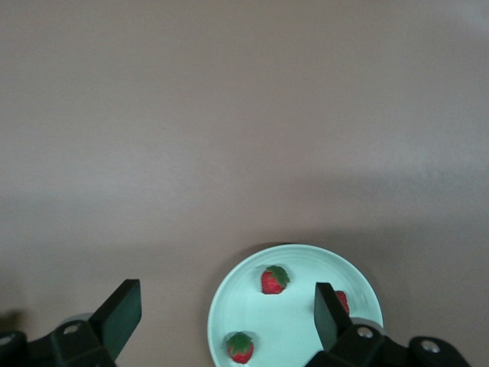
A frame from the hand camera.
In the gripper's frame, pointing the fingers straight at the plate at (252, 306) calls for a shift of 1.7 cm to the right and 10.1 cm down.
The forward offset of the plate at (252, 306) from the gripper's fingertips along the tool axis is 18.9 cm.
